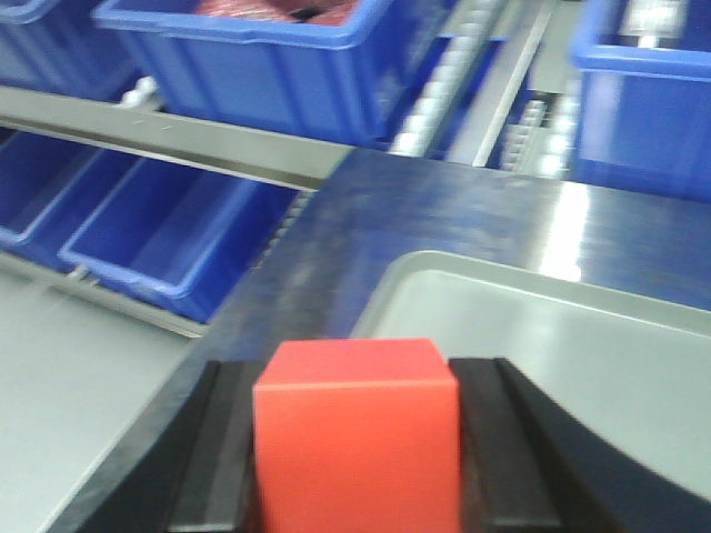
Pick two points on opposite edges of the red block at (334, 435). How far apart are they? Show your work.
Real size ~ 3.5 cm
Edges: (253, 435), (460, 435)
Size in pixels = 460 - 253 = 207 px
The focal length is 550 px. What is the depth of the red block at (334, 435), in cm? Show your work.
Depth = focal length * real size / size in pixels = 550 * 3.5 / 207 = 9.3 cm
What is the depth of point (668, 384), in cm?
34.4
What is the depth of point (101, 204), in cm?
123.9
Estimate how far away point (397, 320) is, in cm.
40.6
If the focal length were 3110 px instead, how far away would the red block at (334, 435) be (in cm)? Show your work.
Depth = focal length * real size / size in pixels = 3110 * 3.5 / 207 = 52.6 cm
